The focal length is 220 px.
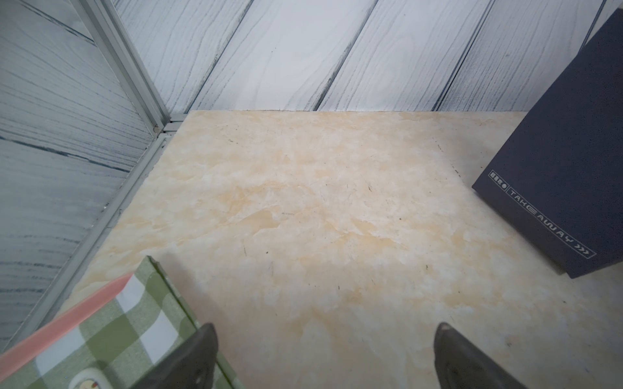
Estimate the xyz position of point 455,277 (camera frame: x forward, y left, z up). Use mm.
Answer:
(197, -122, -60)

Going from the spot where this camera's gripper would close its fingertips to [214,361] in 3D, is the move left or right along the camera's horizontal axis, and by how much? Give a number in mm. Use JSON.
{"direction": "left", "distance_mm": 40}

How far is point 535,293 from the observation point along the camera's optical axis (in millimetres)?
192

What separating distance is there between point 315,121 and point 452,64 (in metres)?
0.229

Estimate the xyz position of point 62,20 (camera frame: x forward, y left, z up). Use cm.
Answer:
(25.2, 29.5, 20.0)

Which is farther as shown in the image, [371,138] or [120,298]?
[371,138]

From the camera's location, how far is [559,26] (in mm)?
324

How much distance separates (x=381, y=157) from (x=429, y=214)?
3.80 inches

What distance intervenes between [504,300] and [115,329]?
0.303m

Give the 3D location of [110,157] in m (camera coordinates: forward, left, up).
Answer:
(0.303, 0.291, 0.063)

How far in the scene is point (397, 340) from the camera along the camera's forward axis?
0.538 ft

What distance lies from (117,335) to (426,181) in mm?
319

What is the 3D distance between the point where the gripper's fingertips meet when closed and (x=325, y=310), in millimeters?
85

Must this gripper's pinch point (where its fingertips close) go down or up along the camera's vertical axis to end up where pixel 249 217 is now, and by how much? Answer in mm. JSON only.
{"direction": "up", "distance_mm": 39}

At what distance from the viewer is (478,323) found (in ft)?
0.573

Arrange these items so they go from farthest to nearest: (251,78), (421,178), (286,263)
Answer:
1. (251,78)
2. (421,178)
3. (286,263)

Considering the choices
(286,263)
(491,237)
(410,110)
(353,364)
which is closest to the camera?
(353,364)

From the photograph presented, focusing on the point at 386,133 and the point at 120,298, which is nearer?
the point at 120,298

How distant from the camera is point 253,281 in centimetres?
18.7

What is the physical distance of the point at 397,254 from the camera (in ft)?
0.685

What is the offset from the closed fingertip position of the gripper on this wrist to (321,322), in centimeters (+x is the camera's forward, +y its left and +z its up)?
(7.4, -0.1, -3.4)

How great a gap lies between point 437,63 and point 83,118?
0.494 meters

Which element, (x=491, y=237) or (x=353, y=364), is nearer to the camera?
(x=353, y=364)

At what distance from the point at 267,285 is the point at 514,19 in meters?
0.467

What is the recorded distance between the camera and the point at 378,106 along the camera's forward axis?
389 mm

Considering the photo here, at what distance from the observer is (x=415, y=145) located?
0.317 m

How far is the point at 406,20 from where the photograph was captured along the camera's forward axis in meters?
0.303
